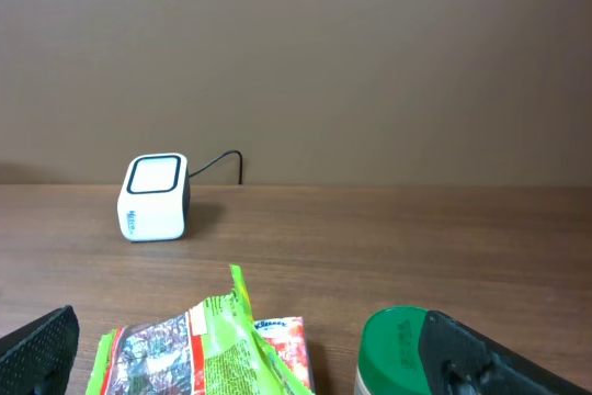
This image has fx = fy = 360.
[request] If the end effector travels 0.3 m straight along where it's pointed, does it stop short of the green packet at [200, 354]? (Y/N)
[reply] N
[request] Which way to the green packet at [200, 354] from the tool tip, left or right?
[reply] left
